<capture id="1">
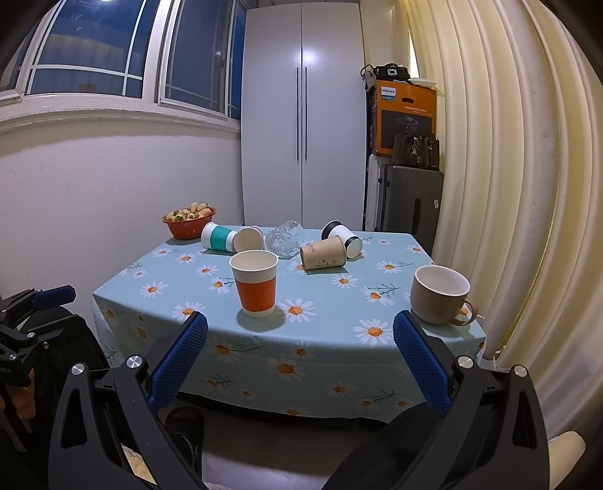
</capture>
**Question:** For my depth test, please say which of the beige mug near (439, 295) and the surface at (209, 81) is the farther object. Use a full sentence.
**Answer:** Of the beige mug near (439, 295) and the surface at (209, 81), the more distant from the viewpoint is the surface at (209, 81).

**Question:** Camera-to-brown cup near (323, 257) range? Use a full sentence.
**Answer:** The brown cup near (323, 257) appears at a camera distance of 48.3 centimetres.

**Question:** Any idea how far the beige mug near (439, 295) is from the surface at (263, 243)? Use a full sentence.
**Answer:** Between the beige mug near (439, 295) and the surface at (263, 243), the distance is 40.6 centimetres.

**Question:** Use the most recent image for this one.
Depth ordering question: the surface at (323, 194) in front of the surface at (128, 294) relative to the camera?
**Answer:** No

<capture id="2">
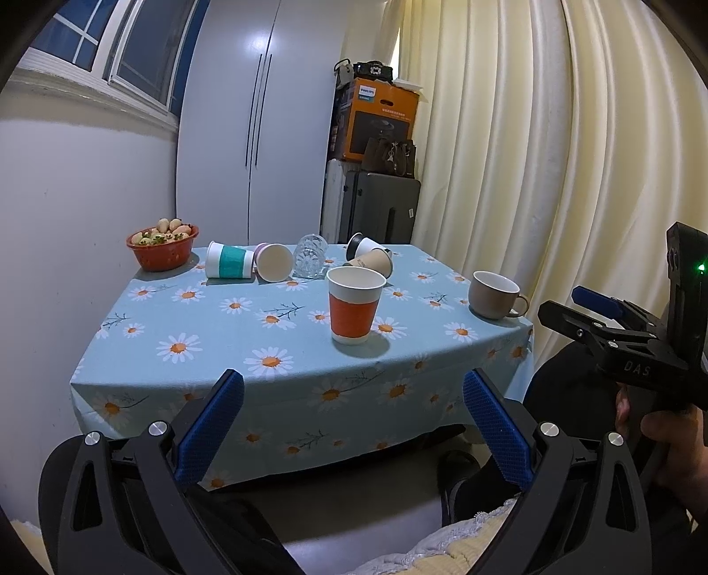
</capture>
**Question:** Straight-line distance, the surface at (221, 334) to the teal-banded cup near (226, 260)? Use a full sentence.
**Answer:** Going straight from the surface at (221, 334) to the teal-banded cup near (226, 260) covers 18.0 centimetres.

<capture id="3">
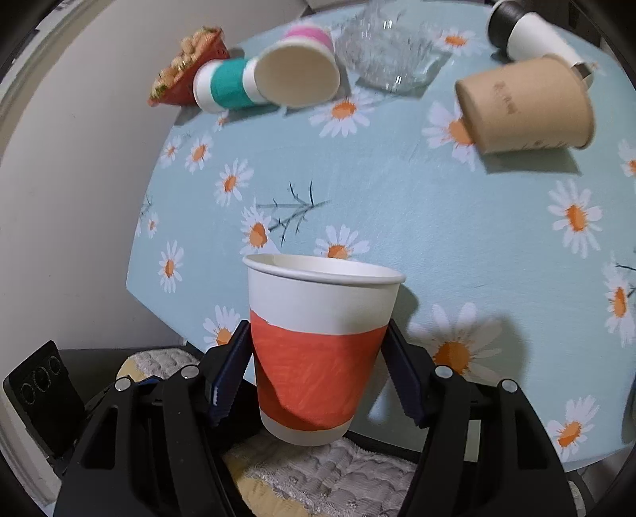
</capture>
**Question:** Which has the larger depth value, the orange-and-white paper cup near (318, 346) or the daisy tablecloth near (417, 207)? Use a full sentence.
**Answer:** Out of the orange-and-white paper cup near (318, 346) and the daisy tablecloth near (417, 207), the one further from the camera is the daisy tablecloth.

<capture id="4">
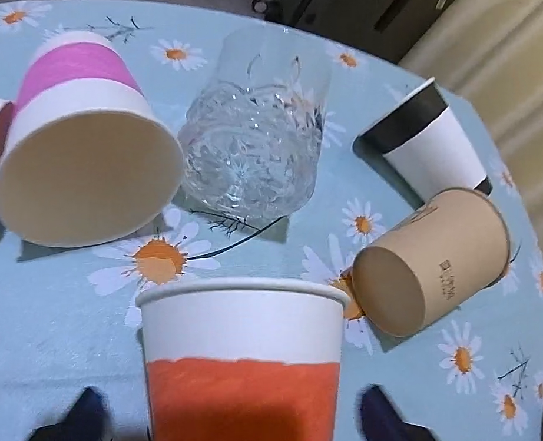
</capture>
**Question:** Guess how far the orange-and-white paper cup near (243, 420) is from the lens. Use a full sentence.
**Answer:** From where the picture was taken, the orange-and-white paper cup near (243, 420) is about 8.6 centimetres away.

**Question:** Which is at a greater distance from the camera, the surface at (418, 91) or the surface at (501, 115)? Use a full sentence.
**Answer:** Looking at the surface at (418, 91) and the surface at (501, 115), the one further back is the surface at (501, 115).

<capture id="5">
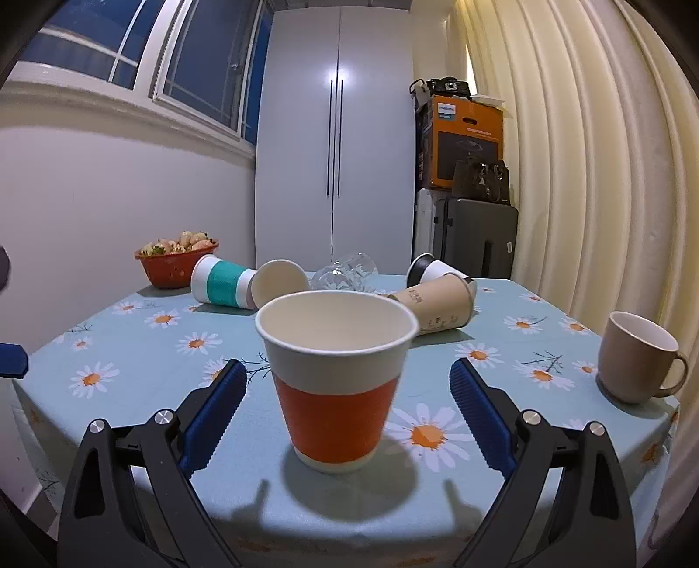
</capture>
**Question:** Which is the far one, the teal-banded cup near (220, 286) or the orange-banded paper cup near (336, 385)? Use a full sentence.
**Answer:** In terms of distance to the camera, between the teal-banded cup near (220, 286) and the orange-banded paper cup near (336, 385) the larger belongs to the teal-banded cup.

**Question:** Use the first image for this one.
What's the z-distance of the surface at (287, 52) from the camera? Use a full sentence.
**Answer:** The distance from the camera to the surface at (287, 52) is 137.0 centimetres.

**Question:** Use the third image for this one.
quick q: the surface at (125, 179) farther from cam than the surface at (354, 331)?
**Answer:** Yes

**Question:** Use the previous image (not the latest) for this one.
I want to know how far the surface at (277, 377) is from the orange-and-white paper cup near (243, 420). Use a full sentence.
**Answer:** The distance from the surface at (277, 377) to the orange-and-white paper cup near (243, 420) is 1.5 centimetres.

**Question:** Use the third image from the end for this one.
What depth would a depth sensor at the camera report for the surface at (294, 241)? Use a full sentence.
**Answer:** From the lens, the surface at (294, 241) is about 18.6 centimetres away.

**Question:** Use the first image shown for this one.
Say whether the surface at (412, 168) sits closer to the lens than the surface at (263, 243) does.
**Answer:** No

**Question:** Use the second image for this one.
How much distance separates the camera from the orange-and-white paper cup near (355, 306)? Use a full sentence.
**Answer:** The distance from the camera to the orange-and-white paper cup near (355, 306) is 33.9 centimetres.

